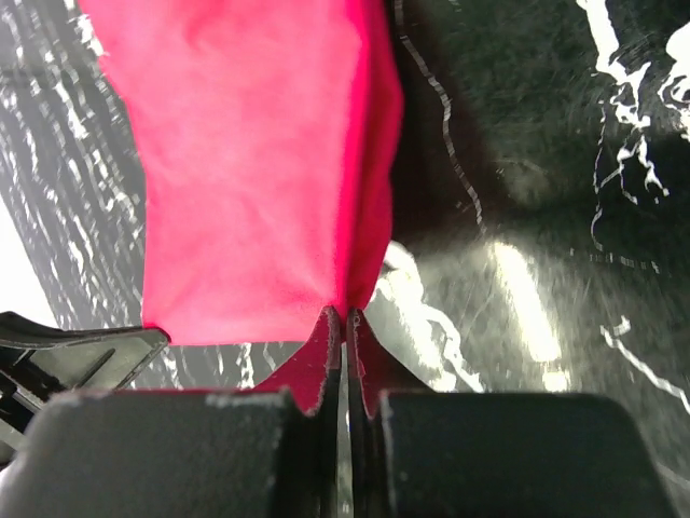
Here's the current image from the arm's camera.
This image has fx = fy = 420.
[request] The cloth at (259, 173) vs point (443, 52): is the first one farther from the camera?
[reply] Yes
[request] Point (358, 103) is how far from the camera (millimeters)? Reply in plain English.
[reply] The range from the camera to point (358, 103) is 172 mm.
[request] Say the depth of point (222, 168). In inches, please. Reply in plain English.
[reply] Point (222, 168) sits 9.8 in from the camera.
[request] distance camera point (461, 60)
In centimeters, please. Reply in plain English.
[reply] From the viewpoint of this photo, point (461, 60) is 16.6 cm away.
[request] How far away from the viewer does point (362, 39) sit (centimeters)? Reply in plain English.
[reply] From the viewpoint of this photo, point (362, 39) is 16.8 cm away.
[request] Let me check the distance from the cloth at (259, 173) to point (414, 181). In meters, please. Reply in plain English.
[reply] Measured point to point, the cloth at (259, 173) and point (414, 181) are 0.088 m apart.
